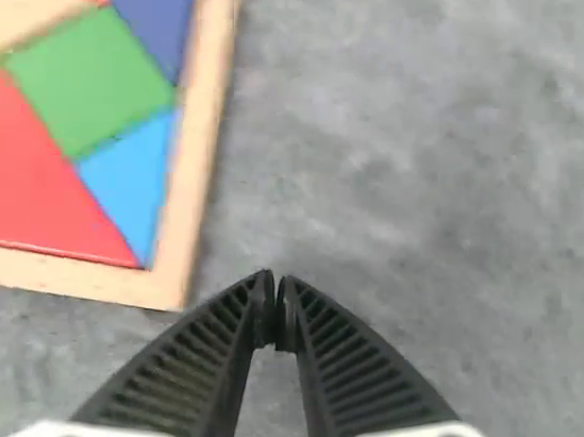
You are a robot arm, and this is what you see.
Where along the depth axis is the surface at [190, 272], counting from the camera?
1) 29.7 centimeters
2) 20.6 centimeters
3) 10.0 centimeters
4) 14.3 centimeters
4
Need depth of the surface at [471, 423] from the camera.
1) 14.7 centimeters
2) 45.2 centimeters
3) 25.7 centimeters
1
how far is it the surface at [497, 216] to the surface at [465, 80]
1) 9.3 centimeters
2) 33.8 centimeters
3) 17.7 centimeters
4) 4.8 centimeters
4
